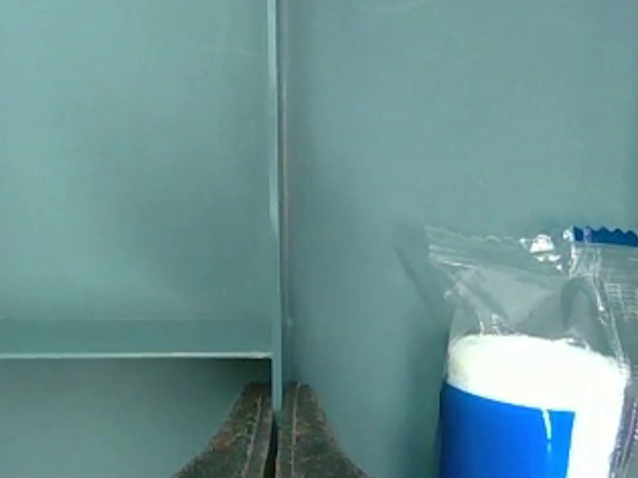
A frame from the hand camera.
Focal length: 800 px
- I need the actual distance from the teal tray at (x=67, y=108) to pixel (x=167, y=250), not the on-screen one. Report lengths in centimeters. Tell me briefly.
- Straight-line distance, the teal tray at (x=67, y=108) to pixel (x=167, y=250): 3.0 centimeters.
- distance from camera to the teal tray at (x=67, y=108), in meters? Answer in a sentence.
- Along the camera's viewing axis, the teal tray at (x=67, y=108) is 0.140 meters out.
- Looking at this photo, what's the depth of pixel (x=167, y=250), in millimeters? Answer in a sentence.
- From the lens, pixel (x=167, y=250) is about 144 millimeters away.
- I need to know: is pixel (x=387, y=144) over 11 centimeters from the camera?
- Yes.
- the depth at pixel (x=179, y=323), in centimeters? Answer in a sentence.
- Pixel (x=179, y=323) is at a depth of 14.2 centimeters.
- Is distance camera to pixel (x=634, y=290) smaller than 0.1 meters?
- No.
